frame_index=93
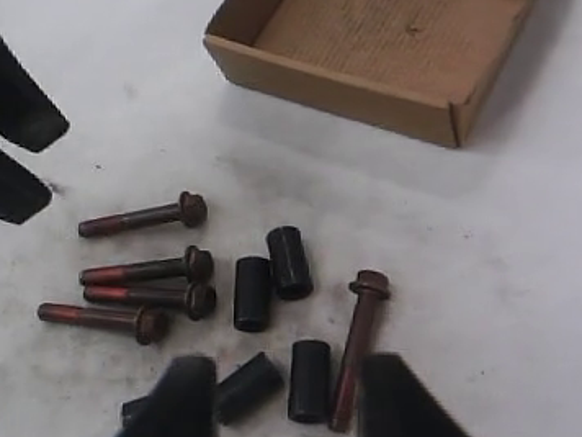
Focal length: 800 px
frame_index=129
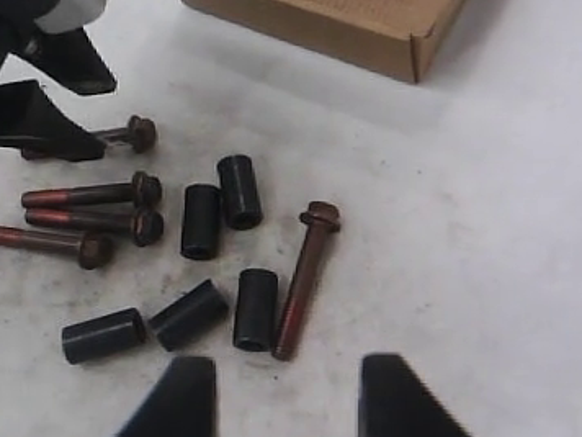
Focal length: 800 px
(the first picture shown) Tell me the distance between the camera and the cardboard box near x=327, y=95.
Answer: About 43.1 cm from the camera.
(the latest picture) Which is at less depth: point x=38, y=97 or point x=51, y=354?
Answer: Point x=38, y=97 is closest.
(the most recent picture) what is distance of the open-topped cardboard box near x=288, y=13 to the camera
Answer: Depth: 40.7 cm.
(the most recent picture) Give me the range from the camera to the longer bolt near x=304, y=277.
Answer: 36.6 cm, roughly.
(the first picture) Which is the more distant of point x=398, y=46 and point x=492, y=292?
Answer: Point x=398, y=46 is more distant.
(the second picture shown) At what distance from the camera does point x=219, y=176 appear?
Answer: The camera is 39.6 cm from point x=219, y=176.
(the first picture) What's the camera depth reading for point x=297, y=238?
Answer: Around 40.4 cm.
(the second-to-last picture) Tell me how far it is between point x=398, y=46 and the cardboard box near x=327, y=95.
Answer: Roughly 6.0 cm in a straight line.
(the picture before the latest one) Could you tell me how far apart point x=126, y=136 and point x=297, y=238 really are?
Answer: Estimated: 14.2 cm.
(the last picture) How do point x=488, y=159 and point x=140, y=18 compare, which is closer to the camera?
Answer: Point x=488, y=159 is closer to the camera.
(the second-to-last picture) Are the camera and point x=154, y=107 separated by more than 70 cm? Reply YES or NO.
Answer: NO.
